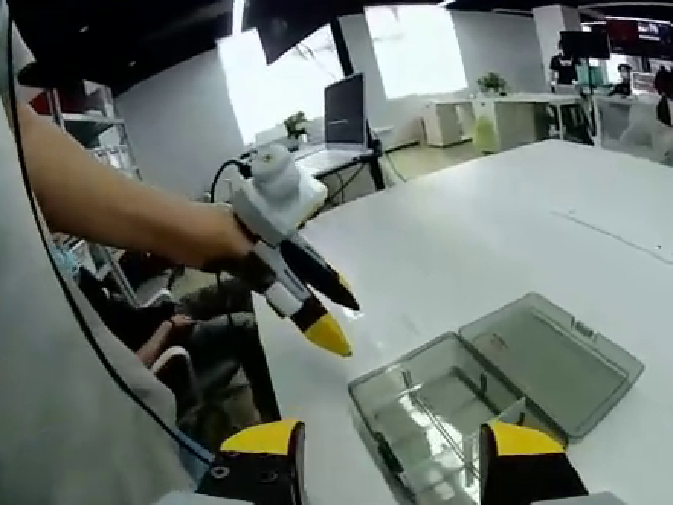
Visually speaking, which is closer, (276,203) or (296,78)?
(276,203)

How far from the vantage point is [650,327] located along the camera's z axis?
22.8cm

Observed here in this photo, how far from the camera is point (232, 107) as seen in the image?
3.885m

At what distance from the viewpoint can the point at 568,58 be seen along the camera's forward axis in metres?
2.622

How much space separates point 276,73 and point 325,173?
12.243 feet

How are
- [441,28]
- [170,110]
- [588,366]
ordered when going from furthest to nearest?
[441,28], [170,110], [588,366]

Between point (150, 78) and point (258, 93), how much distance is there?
5.411ft

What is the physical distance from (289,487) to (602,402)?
275 millimetres

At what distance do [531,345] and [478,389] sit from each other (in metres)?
0.072

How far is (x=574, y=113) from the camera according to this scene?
3011mm

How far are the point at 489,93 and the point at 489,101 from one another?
0.509 m

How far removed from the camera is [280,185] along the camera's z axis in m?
0.265

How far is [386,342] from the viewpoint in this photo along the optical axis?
373mm

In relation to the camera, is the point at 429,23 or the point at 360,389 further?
the point at 429,23

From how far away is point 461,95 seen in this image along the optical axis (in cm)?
451.6

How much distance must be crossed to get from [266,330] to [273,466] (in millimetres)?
420

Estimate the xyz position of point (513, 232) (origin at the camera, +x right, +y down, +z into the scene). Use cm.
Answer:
(30.7, -4.0, 50.3)

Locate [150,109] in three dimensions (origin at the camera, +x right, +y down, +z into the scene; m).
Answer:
(-2.632, -2.014, 3.611)

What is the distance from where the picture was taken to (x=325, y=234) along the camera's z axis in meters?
0.737

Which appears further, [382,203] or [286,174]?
[382,203]

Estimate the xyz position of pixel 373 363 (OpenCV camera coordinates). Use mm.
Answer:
(40, 127, 349)

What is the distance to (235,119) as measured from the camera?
12.953 ft

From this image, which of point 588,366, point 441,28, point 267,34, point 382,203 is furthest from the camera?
point 441,28
